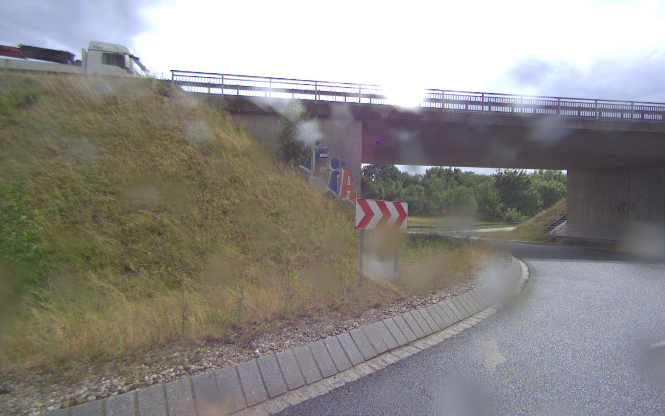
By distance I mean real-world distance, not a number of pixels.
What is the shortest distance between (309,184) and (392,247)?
3627 millimetres

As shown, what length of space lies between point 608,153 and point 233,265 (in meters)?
24.0

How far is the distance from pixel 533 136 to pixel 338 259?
52.4ft

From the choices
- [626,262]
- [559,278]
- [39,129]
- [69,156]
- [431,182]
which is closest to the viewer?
[559,278]

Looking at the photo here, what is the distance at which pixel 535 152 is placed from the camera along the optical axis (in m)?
21.2

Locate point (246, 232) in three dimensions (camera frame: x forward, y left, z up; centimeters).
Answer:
(802, 208, -48)

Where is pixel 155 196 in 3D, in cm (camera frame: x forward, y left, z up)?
(790, 417, 32)

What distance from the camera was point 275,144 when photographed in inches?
523

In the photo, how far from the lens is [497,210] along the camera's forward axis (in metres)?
70.9

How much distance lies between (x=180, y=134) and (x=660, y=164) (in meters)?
29.0

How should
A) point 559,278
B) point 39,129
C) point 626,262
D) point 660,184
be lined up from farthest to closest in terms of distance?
point 660,184 > point 626,262 > point 39,129 > point 559,278

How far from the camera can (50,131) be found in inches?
377

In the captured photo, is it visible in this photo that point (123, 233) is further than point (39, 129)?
No

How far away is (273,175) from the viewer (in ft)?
36.7

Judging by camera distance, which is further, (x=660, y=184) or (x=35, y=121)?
(x=660, y=184)

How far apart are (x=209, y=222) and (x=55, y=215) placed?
2858 millimetres

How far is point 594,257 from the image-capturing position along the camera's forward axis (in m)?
12.8

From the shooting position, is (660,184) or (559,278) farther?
(660,184)

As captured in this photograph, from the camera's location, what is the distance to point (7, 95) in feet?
36.3

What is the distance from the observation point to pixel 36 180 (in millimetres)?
7757

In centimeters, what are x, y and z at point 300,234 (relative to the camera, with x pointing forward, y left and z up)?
(887, 91, -60)

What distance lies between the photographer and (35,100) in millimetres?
10854

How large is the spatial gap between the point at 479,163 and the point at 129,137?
80.2ft
